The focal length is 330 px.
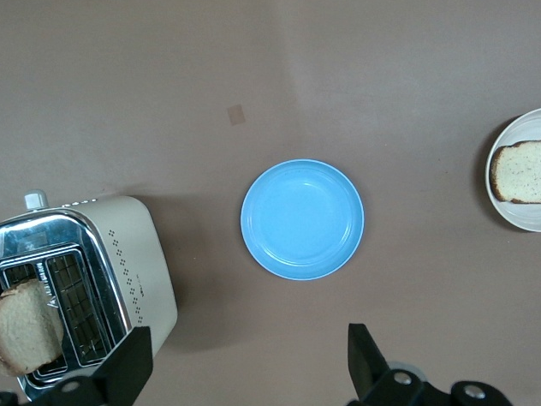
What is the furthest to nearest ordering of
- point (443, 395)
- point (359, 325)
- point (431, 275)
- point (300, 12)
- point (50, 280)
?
point (431, 275)
point (300, 12)
point (50, 280)
point (359, 325)
point (443, 395)

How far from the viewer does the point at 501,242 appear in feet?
1.82

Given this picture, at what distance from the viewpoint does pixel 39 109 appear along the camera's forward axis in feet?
1.78

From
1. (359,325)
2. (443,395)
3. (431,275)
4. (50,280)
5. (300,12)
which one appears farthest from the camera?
(431,275)

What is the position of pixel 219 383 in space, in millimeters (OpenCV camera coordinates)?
(-93, 327, 595)

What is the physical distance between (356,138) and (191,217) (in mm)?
303

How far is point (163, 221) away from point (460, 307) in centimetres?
53.4

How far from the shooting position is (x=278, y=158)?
0.55 m

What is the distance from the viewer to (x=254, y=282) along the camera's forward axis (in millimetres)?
571

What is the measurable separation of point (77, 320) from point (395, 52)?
1.944 ft

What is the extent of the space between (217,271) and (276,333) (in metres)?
0.15

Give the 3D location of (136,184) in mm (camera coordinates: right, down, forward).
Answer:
(-224, -31, 554)

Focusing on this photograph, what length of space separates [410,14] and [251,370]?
652 mm

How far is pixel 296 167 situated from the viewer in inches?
20.94

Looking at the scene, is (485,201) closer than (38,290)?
No

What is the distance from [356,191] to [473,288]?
0.903ft

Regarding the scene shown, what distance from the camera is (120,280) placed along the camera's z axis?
40.3 cm

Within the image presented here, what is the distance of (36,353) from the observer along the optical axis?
38.3cm

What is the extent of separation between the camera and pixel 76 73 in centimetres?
53.4

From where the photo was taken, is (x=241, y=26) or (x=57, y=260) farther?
(x=241, y=26)

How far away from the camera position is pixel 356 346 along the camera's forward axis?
0.13 metres

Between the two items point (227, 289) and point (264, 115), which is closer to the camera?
point (264, 115)

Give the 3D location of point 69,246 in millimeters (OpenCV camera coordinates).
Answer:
(-231, 50, 381)
